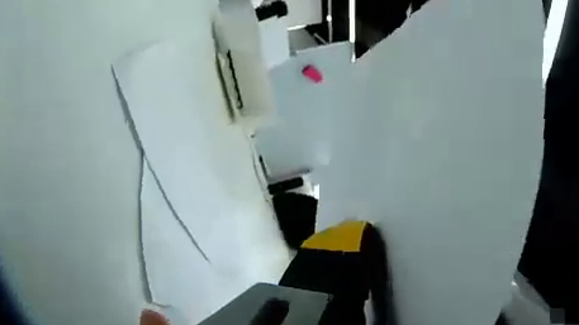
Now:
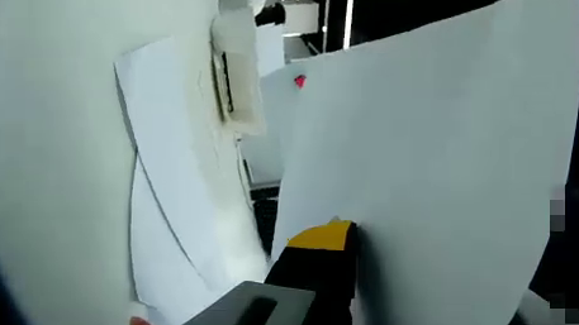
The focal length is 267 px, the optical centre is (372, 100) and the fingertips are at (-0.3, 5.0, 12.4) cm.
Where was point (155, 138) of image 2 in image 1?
[162, 139]
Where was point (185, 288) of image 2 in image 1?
[201, 284]
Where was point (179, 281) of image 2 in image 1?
[194, 277]
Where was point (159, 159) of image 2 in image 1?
[167, 160]
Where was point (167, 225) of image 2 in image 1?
[180, 223]
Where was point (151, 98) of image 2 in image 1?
[155, 98]
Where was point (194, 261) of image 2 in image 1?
[210, 257]
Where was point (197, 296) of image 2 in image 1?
[213, 291]
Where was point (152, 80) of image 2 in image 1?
[155, 81]
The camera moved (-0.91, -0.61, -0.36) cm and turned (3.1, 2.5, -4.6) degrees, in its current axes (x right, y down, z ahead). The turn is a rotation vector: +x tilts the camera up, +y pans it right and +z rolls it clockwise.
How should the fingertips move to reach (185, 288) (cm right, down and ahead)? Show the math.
Same point in image 1: (201, 284)
Lens distortion: too large to triangulate
Depth ≈ 16.0 cm
Right of the camera ≈ -18.2 cm
Down from the camera ≈ 18.4 cm
Offset = (right, down, depth) − fingertips = (-18.2, 18.4, 16.0) − (-0.3, 5.0, 12.4) = (-17.9, 13.4, 3.6) cm
If I closed now, would that point be between the fingertips? no
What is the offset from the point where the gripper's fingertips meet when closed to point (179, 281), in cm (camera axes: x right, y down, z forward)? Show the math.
Same point in image 1: (194, 277)
Lens distortion: too large to triangulate
Depth ≈ 15.5 cm
Right of the camera ≈ -18.2 cm
Down from the camera ≈ 17.0 cm
Offset = (right, down, depth) − fingertips = (-18.2, 17.0, 15.5) − (-0.3, 5.0, 12.4) = (-17.9, 12.0, 3.1) cm
If I closed now, would that point be between the fingertips? no
